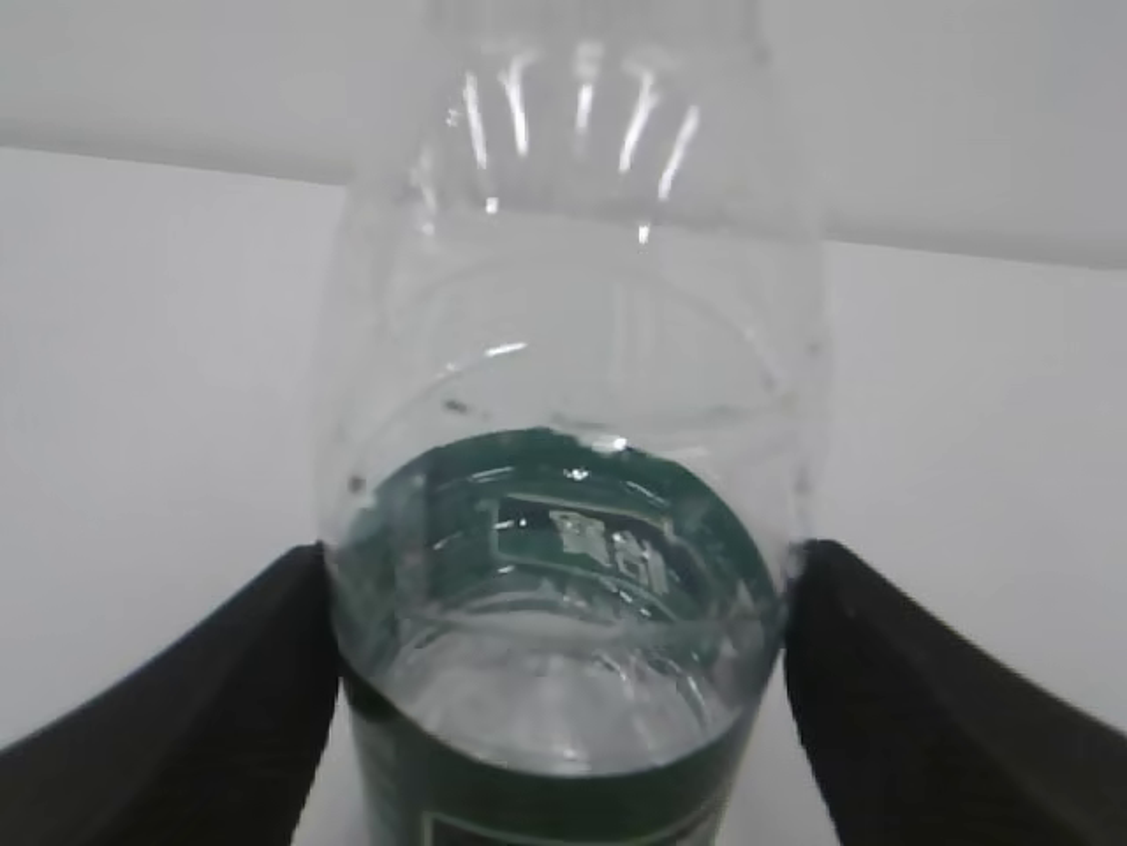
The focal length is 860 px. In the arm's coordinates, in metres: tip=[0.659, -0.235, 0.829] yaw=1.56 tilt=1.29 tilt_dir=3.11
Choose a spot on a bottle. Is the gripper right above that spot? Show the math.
Bottle: pixel (585, 215)
Spot straight below the gripper: (529, 815)
Error right in the picture ≈ 0.024 m
Error up in the picture ≈ 0.281 m
Picture right, in the arm's axes = (cos(yaw), sin(yaw)) = (cos(1.56), sin(1.56)) = (0.011, 1.000)
Picture up, in the arm's axes = (-sin(yaw), cos(yaw)) = (-1.000, 0.011)
Move = error right × picture right + error up × picture up = 0.024 × (0.011, 1.000) + 0.281 × (-1.000, 0.011) = (-0.281, 0.027) m
Target = tip + move = (0.659, -0.235) + (-0.281, 0.027) = (0.378, -0.208) m
Length of the move = √((-0.281)² + 0.027²) = 0.282 m
Lined up (within 0.02 m)? 0.282 ≥ 0.02, so no
